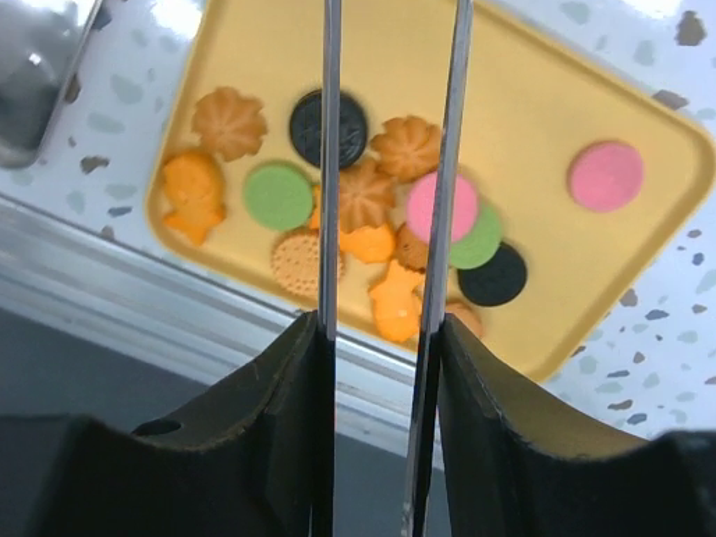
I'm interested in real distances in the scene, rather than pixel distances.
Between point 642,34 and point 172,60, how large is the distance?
0.862 ft

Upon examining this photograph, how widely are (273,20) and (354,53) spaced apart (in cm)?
4.7

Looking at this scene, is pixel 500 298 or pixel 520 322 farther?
pixel 520 322

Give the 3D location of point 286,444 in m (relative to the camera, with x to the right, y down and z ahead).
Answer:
(-0.012, 0.029, 0.091)

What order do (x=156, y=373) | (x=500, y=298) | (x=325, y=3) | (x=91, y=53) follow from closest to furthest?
(x=325, y=3) → (x=91, y=53) → (x=500, y=298) → (x=156, y=373)

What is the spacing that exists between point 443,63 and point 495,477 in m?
0.272

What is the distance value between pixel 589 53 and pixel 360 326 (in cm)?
22.4

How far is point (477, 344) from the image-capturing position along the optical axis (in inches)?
4.64

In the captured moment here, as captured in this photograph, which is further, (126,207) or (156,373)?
(156,373)

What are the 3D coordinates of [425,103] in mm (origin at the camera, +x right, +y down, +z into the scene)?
(39, -95, 313)

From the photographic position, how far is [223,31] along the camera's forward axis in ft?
0.987

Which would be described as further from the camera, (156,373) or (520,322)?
(156,373)

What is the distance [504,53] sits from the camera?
297 mm

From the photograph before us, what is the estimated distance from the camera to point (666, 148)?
0.317 meters

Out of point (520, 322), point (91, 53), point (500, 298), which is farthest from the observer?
point (520, 322)

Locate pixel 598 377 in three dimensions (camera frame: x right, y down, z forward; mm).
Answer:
(186, 85, 415)

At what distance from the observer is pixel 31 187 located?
35.9cm

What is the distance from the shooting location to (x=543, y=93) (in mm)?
306

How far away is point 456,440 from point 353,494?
41.7 cm

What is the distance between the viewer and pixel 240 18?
0.297 m

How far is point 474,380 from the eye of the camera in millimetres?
96

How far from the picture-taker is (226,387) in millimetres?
94

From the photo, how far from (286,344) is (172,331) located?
1.037ft
